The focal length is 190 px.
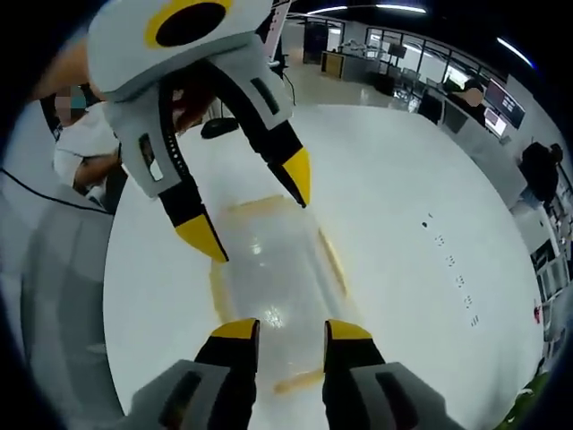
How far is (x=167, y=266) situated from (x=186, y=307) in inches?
2.78

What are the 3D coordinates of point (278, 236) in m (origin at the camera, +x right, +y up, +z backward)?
(-0.012, -0.010, -0.263)

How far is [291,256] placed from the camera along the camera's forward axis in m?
0.247

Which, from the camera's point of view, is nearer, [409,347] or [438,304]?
[409,347]

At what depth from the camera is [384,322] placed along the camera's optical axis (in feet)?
0.645

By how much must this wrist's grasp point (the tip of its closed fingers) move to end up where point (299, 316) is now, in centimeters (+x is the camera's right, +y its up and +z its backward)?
(0.3, -4.8, -7.8)

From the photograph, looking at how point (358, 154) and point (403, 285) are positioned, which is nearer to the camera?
point (403, 285)

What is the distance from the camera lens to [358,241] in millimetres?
259

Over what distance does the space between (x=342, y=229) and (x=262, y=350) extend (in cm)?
19.6

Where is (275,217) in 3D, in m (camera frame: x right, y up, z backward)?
(-0.018, 0.017, -0.280)

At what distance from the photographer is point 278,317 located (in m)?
0.205

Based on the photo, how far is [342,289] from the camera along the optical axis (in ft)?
0.731

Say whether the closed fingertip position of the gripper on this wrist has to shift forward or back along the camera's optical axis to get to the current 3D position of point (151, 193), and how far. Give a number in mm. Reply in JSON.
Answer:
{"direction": "back", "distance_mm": 40}

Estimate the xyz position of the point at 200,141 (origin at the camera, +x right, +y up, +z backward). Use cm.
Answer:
(-21.6, 21.9, -40.2)

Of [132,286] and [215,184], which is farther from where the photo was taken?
[215,184]

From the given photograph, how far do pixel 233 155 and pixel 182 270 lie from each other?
252 mm

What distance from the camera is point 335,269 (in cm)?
23.8

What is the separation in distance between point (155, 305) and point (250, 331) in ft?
0.679

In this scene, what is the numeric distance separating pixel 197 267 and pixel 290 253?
0.426 feet

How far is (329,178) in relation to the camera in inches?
12.85

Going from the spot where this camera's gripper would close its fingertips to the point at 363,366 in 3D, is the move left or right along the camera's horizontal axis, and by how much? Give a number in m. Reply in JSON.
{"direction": "right", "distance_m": 0.020}

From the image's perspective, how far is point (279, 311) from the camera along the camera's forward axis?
0.209 meters

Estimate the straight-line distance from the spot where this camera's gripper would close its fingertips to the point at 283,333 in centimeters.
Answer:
9.5

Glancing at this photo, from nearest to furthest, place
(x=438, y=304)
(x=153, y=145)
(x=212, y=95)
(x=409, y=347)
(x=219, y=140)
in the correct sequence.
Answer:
1. (x=153, y=145)
2. (x=212, y=95)
3. (x=409, y=347)
4. (x=438, y=304)
5. (x=219, y=140)

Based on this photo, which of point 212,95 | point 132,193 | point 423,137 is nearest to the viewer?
point 212,95

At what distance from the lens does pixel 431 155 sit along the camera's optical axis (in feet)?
1.350

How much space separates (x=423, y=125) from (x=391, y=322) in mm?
775
